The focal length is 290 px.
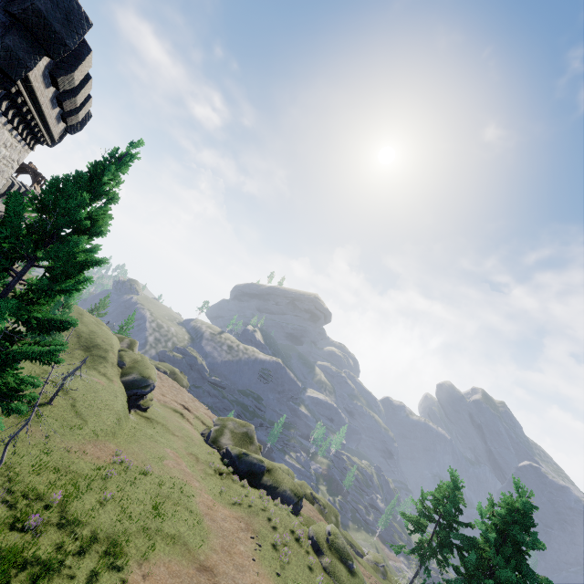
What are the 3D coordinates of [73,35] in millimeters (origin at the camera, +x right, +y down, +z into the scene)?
(-7110, -8357, 9500)

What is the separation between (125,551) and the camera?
15422mm

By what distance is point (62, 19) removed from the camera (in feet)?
29.8

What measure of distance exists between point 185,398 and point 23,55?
6489cm

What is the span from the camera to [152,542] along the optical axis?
1720cm

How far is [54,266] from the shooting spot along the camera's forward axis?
853cm

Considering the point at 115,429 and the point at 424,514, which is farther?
the point at 115,429

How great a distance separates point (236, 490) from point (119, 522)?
16336 millimetres

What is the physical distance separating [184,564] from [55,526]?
24.6 ft

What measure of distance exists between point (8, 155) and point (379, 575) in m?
69.5

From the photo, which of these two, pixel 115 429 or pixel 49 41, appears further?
pixel 115 429

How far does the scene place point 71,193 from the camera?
8.10m

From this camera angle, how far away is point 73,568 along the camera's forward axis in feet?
42.4

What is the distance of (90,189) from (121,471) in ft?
74.4

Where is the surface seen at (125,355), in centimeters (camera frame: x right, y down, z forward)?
(-2513, 957, 4406)

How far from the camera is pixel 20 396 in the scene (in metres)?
9.22

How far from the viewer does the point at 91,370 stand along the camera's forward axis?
36188mm

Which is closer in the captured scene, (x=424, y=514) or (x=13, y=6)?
(x=13, y=6)

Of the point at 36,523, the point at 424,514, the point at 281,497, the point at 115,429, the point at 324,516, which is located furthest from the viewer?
the point at 324,516

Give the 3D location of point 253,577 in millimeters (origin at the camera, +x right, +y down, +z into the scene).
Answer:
(-2509, 18448, 18891)

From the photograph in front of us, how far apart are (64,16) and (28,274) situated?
61.0 metres

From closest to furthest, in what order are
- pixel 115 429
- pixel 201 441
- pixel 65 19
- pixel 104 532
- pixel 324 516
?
pixel 65 19 → pixel 104 532 → pixel 115 429 → pixel 201 441 → pixel 324 516

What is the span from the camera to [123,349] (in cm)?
4597
